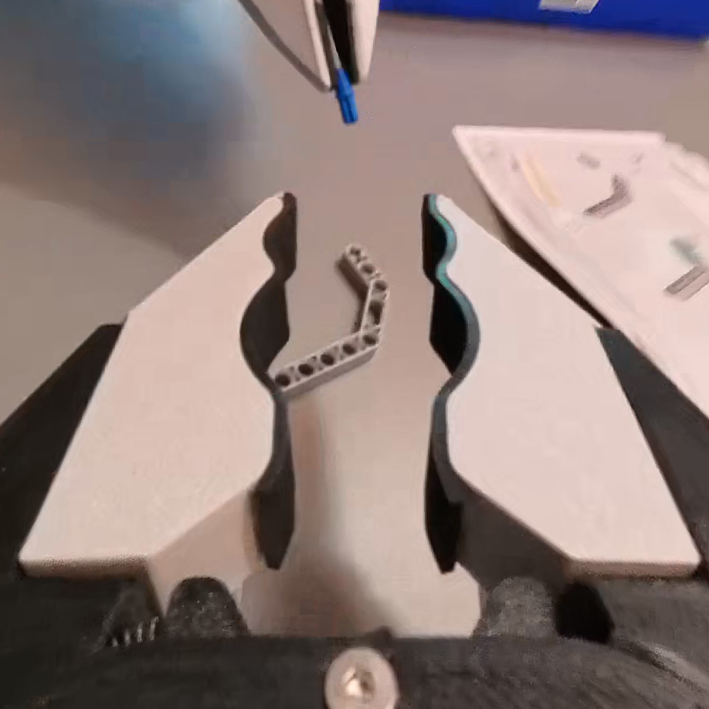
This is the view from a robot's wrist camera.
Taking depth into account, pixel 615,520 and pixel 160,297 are 71 millimetres apart.
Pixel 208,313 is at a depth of 95 millimetres.
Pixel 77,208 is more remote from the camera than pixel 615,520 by 136 millimetres.
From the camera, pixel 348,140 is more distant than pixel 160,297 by 160 millimetres.
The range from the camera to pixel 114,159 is 221 millimetres.
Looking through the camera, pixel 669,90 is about 355 millimetres away.
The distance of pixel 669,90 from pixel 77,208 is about 341 millimetres.
